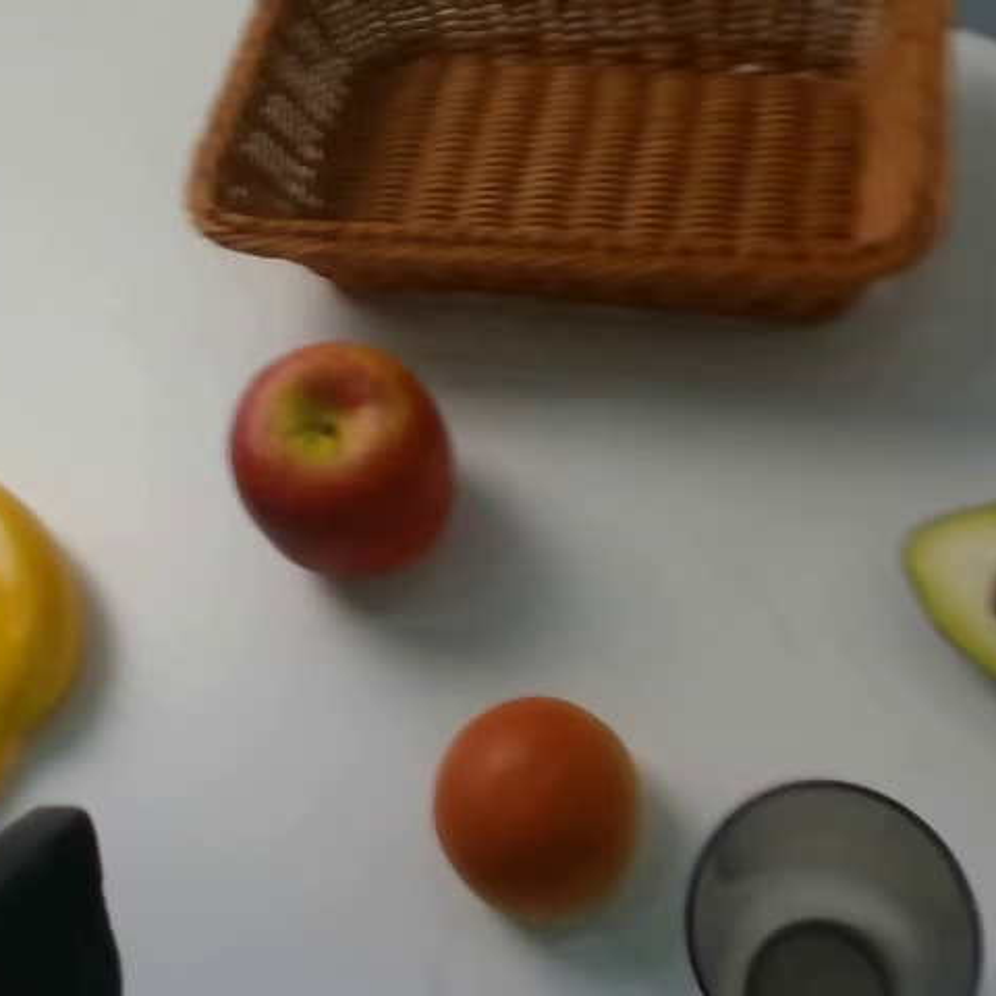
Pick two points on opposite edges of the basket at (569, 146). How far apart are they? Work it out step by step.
True size: about 27.7 cm
Edge pixels: (196, 158), (947, 158)
Apparent size = 947 - 196 = 751 px
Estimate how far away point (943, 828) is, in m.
0.406
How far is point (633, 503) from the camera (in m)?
0.476
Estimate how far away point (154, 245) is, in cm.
56.3
